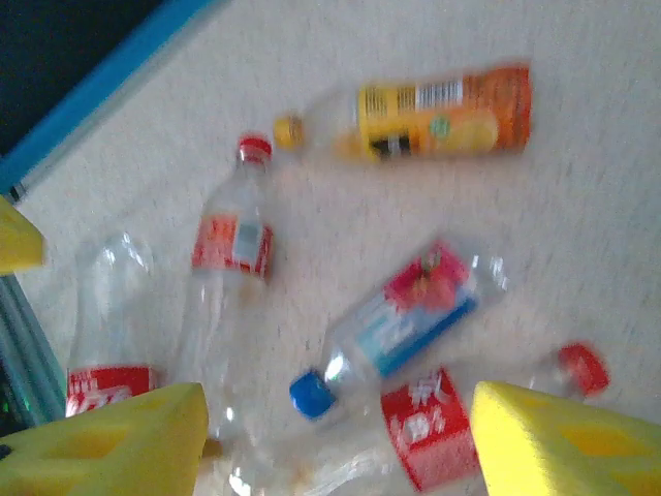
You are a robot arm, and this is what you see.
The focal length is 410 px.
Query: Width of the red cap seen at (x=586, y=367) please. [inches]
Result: 0.7 inches
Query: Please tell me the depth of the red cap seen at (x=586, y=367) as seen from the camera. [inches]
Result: 9.1 inches
